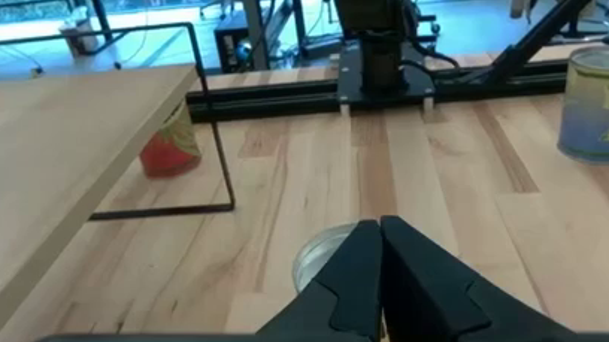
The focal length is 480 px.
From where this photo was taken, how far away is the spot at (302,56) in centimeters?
277.8

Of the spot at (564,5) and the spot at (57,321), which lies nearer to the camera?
spot at (57,321)

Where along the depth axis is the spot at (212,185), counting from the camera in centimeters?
51.6

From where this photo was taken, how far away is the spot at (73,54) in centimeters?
365.1

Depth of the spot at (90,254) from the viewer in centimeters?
44.5

